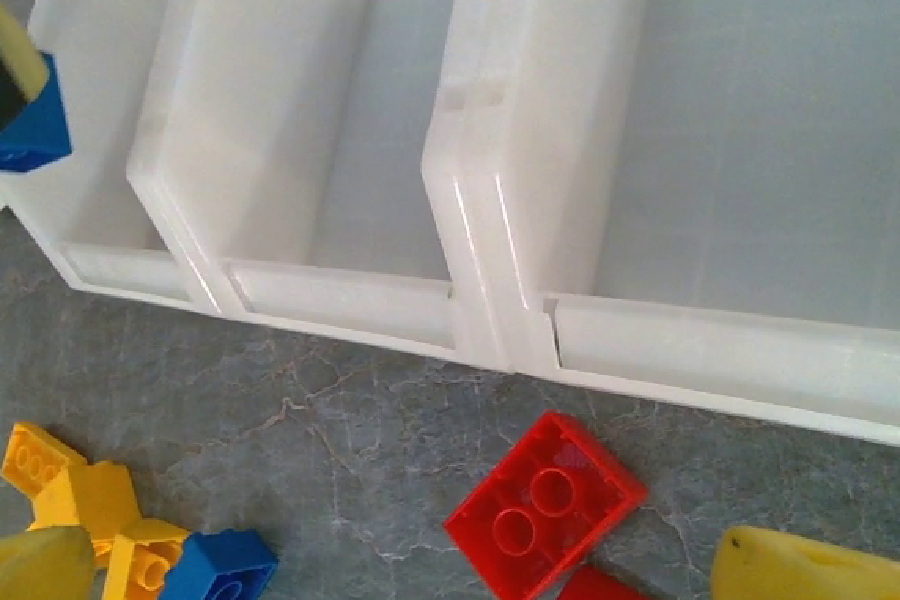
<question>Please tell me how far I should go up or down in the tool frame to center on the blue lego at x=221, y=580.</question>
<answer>114 mm down</answer>
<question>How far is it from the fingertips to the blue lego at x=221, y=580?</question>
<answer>~164 mm</answer>
